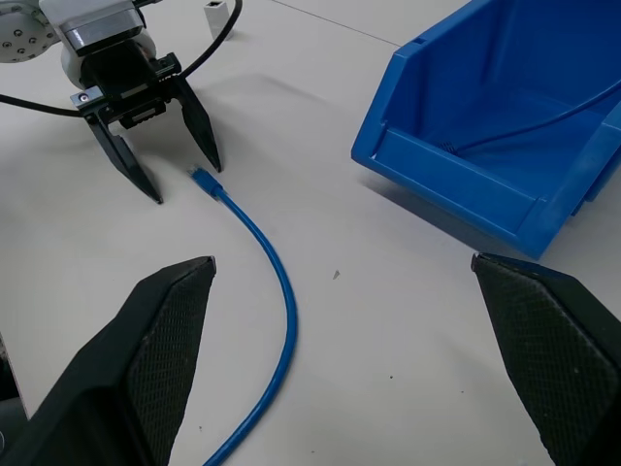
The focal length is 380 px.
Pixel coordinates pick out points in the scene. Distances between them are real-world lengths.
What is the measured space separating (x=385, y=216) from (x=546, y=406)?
7.05 inches

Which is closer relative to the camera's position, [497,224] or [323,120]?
[497,224]

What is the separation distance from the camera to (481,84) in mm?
288

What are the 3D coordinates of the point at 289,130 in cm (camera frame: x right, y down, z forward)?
(-1.4, -8.3, 31.0)

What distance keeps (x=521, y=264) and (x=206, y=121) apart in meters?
0.251

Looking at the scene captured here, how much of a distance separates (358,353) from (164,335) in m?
0.146

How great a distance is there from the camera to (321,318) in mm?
212

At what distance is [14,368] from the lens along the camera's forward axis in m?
0.217

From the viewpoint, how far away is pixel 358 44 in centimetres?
37.9

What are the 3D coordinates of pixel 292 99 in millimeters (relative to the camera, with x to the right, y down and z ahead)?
(-12, -117, 336)

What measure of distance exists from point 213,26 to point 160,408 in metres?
0.422

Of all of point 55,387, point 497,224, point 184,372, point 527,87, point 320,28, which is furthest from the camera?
point 320,28

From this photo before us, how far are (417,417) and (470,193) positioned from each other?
11.2 cm

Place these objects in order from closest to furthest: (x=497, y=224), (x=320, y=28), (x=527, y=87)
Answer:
1. (x=497, y=224)
2. (x=527, y=87)
3. (x=320, y=28)

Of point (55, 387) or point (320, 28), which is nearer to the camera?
point (55, 387)

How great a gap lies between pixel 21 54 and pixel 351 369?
0.320 m

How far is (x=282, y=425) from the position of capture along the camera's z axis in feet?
0.594

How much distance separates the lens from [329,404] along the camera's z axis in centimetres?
18.5

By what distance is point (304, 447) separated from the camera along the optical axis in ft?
0.572

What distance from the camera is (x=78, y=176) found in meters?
0.304

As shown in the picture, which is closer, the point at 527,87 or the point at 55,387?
the point at 55,387

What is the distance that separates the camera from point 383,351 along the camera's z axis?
196 mm

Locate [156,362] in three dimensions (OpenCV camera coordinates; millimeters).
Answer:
(-26, 23, 66)
